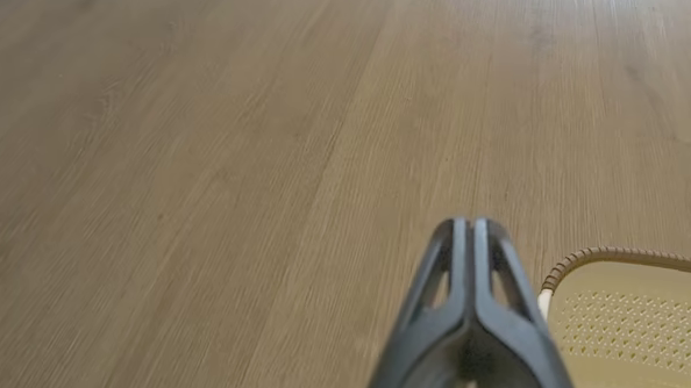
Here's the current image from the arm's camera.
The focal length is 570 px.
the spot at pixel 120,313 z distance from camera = 62.5 cm
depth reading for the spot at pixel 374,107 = 81.7 cm
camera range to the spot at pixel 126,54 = 90.8 cm
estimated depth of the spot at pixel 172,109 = 82.4 cm
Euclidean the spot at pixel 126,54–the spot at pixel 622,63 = 77.1 cm
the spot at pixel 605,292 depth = 46.2 cm
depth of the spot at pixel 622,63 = 88.0 cm
